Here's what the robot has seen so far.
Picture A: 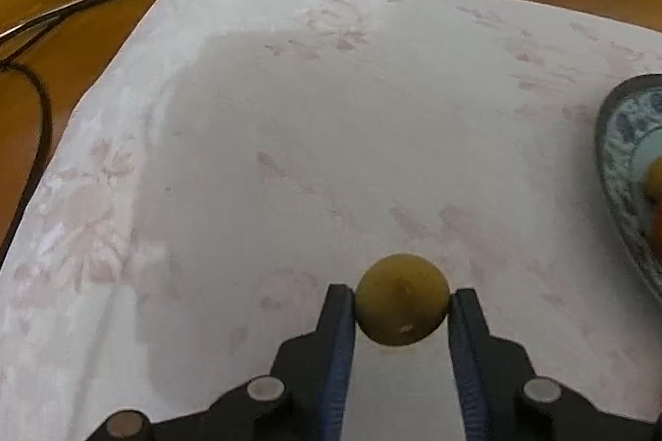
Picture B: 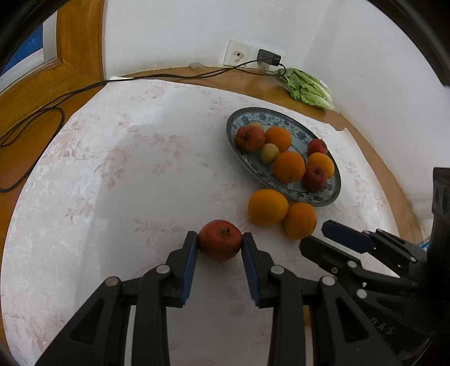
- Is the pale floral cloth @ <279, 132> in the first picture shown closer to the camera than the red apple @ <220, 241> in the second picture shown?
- No
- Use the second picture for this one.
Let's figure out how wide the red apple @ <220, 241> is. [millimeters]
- Roughly 28 mm
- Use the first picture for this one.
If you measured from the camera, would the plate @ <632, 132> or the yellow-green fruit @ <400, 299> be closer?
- The yellow-green fruit
